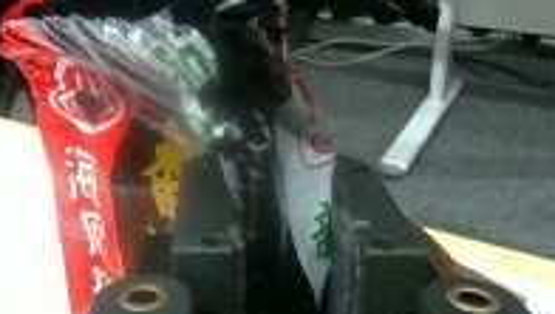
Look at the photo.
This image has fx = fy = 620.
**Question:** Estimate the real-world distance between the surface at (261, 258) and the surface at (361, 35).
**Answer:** 217.3 cm

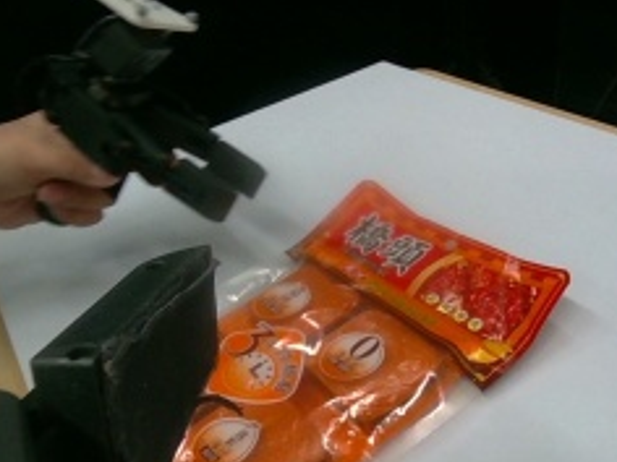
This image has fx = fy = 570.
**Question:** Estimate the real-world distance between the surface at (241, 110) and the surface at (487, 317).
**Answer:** 116.3 cm

